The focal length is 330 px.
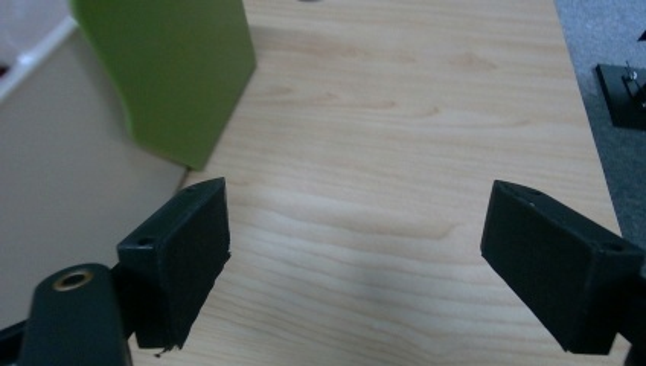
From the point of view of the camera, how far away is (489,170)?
22.0cm

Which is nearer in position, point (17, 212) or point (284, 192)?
point (17, 212)

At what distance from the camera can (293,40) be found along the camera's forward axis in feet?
1.031

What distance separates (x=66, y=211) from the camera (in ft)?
0.441

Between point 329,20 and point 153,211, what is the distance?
0.826 ft

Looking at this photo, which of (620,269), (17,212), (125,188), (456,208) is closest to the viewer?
(620,269)

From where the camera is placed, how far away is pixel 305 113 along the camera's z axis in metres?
0.257

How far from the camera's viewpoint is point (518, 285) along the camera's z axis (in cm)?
8.4

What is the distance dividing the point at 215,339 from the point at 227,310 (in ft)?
0.048

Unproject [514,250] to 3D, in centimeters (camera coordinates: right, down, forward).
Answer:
(5.0, 1.8, 8.5)

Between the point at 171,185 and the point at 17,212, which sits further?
the point at 171,185

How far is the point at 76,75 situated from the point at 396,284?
17.5 centimetres

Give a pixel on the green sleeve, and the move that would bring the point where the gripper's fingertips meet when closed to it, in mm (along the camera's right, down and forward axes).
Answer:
(174, 69), offset (-89, -68, 67)

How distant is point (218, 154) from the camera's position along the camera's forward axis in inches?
9.32

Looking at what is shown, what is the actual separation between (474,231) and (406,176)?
54 mm

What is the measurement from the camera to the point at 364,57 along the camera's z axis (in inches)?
11.63

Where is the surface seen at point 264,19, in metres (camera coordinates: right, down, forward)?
(-0.060, -0.168, 0.338)

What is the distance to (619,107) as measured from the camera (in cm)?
106.2
